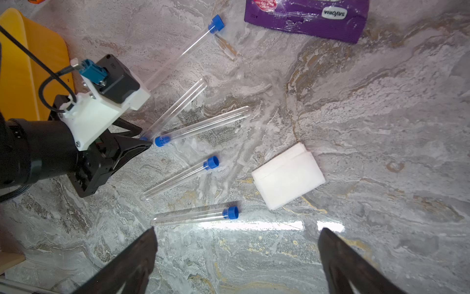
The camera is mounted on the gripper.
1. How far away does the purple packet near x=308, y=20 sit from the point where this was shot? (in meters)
approx. 0.185 meters
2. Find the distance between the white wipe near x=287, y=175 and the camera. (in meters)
approx. 0.204 meters
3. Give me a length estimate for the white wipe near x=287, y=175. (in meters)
approx. 0.078 meters
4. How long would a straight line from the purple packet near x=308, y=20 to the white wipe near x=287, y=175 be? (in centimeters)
approx. 16.7 centimeters
